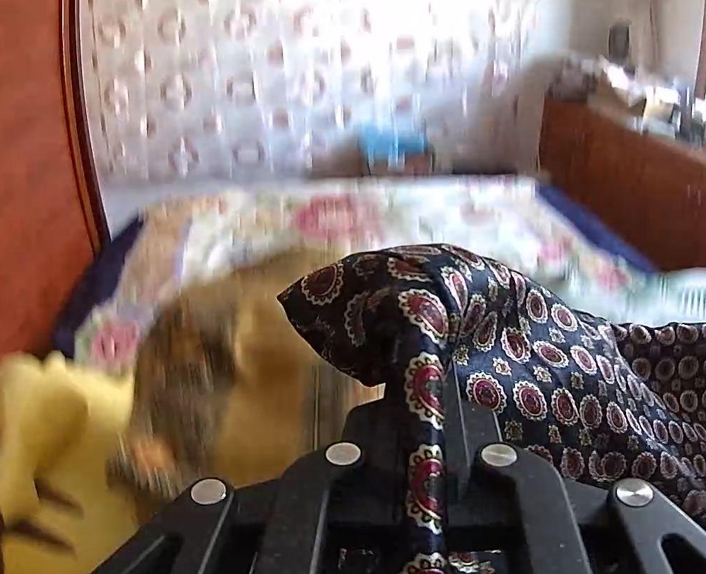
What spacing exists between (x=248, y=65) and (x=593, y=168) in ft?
5.499

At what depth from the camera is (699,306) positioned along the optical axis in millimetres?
422

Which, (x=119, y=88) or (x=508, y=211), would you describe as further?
(x=119, y=88)

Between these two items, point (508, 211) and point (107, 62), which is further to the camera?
point (107, 62)

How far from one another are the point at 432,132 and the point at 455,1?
2.229 ft

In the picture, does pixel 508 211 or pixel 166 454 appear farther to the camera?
pixel 508 211

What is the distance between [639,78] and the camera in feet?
5.167

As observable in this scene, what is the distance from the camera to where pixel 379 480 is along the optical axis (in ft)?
0.248

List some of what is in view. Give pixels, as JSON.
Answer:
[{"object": "dark patterned garment", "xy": [575, 354]}]

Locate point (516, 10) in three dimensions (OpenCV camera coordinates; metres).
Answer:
(0.764, -1.374, 1.747)

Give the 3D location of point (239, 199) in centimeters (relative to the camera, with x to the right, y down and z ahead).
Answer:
(-36.7, -27.0, 134.7)

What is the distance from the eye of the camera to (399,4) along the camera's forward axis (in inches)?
66.96

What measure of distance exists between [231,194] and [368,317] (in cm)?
135.8

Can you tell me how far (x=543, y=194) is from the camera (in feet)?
4.742

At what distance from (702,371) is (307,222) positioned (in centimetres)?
113.7

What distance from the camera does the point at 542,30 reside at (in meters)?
1.819

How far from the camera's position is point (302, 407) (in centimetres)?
28.1

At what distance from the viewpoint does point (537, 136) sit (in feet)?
7.017
